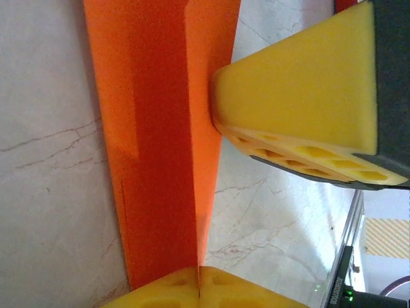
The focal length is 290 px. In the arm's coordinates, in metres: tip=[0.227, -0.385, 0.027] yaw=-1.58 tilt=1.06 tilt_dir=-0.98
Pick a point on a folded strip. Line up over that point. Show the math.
Folded strip: at (160, 144)
Going straight down, the gripper lands at: (173, 277)
Offset right in the picture ≈ -0.018 m
Offset up in the picture ≈ 0.043 m
Picture right, in the arm's axes = (cos(yaw), sin(yaw)) = (cos(-1.58), sin(-1.58)) = (-0.009, -1.000)
Picture up, in the arm's axes = (-sin(yaw), cos(yaw)) = (1.000, -0.009)
Move = offset right × picture right + offset up × picture up = -0.018 × (-0.009, -1.000) + 0.043 × (1.000, -0.009) = (0.043, 0.018) m
Target = tip + move = (0.227, -0.385) + (0.043, 0.018) = (0.270, -0.367) m
Length of the move = √(0.043² + 0.018²) = 0.047 m
Lined up to begin with (within 0.02 m)? 0.047 ≥ 0.02, so no
